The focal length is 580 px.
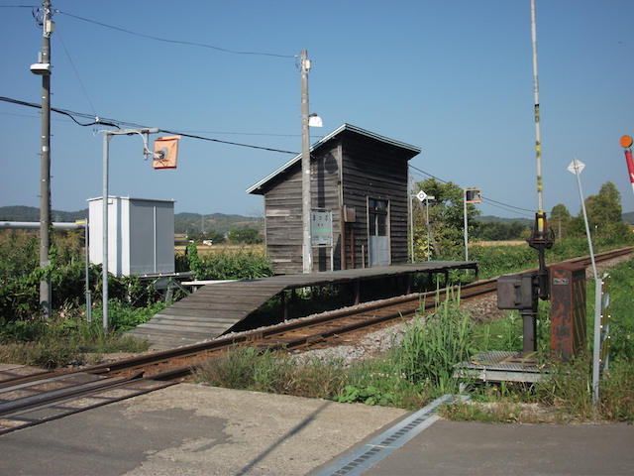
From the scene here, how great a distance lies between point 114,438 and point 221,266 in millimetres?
14737

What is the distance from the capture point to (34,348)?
8.66 metres

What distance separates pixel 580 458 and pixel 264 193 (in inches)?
729

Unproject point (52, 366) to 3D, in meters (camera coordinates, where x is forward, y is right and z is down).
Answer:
(8.51, -3.84, 1.87)

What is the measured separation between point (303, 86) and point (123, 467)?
16024 mm

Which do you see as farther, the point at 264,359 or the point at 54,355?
the point at 54,355

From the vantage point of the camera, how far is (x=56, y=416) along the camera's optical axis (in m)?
5.21

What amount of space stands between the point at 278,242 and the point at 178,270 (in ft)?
15.7

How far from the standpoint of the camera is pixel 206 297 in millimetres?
12336

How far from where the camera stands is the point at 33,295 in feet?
41.3

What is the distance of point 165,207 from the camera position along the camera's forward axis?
53.1 feet

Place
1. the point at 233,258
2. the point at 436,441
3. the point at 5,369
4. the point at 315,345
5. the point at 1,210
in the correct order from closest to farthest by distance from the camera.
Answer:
the point at 436,441
the point at 5,369
the point at 315,345
the point at 233,258
the point at 1,210

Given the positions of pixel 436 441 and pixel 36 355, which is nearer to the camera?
pixel 436 441

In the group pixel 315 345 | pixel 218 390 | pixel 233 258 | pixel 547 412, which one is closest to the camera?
pixel 547 412

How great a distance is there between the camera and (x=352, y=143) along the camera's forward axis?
20969mm

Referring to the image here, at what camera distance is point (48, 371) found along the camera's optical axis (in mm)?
7586

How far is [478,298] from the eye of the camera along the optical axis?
16578mm

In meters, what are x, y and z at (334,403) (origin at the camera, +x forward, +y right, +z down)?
(5.62, 0.17, 1.59)

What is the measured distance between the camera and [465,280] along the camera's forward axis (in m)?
25.1

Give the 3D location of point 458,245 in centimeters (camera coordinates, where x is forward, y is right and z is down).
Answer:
(4006, 968, 51)

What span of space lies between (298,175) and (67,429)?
655 inches

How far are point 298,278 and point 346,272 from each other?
8.84 ft
